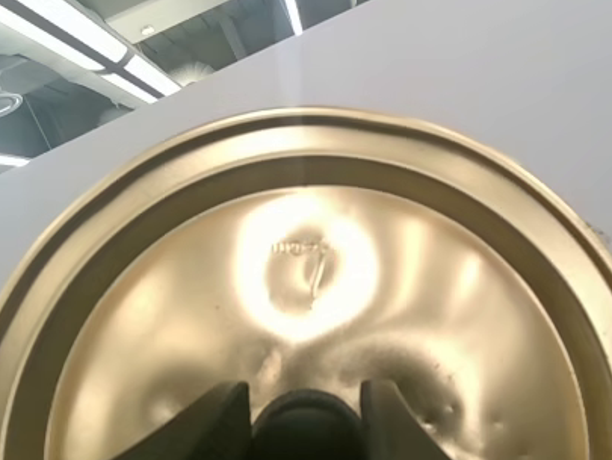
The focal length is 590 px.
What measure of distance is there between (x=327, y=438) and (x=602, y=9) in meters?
0.291

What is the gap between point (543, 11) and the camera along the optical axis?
309 millimetres

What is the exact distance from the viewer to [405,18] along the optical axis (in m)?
0.314

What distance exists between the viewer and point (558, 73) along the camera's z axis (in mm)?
297

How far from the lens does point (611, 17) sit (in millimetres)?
304

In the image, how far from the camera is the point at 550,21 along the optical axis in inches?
12.06

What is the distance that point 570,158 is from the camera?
282 millimetres

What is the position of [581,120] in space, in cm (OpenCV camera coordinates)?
(13.9, -5.6, 28.8)

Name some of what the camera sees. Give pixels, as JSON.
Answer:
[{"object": "gold lid", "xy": [313, 262]}]

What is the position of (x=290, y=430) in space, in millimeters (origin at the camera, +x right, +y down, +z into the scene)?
(-3, 41, 121)

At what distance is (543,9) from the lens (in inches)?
12.16

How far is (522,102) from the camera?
0.293 metres

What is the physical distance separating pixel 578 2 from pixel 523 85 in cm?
6.1
